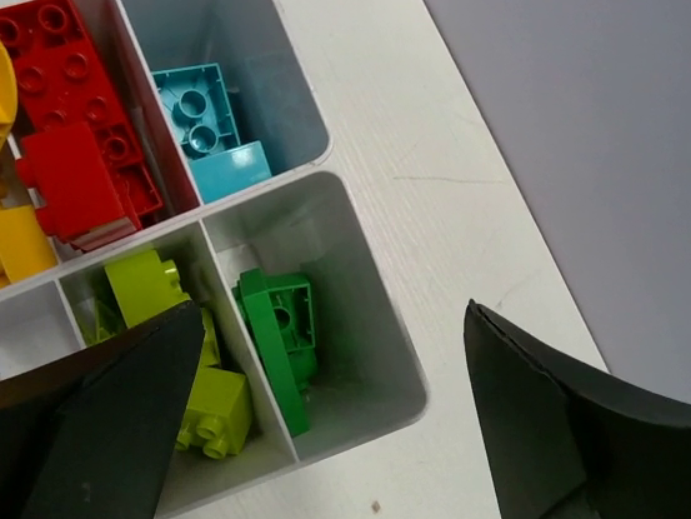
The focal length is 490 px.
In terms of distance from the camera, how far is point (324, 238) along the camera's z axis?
197 mm

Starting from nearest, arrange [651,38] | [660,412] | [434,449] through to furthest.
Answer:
[660,412]
[651,38]
[434,449]

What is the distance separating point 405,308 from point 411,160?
10.5 cm

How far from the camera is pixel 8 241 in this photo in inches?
7.56

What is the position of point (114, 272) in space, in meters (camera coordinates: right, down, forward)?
(-0.085, 0.005, 0.181)

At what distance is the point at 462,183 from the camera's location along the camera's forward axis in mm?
362

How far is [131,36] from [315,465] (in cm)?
23.7

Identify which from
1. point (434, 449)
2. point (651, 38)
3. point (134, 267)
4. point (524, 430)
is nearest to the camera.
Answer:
point (524, 430)

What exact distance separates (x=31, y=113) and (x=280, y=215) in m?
0.10

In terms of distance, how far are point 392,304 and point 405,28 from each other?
0.899ft

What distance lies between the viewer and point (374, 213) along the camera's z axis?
0.33 m

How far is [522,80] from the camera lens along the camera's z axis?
33.9 cm

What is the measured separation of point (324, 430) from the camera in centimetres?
19.0

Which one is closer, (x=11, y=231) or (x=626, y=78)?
(x=11, y=231)

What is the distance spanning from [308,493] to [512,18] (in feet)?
1.08

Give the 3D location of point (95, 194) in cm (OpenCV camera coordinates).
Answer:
(-7.4, -1.9, 14.5)

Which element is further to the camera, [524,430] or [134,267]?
[134,267]

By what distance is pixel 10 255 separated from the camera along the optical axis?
0.629 ft

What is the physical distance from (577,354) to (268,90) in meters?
0.31

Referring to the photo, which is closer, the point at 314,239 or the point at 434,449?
the point at 314,239

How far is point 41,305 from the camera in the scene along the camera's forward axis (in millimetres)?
216

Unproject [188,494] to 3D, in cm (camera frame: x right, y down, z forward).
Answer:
(-5.8, 8.7, 18.1)

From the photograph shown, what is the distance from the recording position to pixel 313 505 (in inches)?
11.13
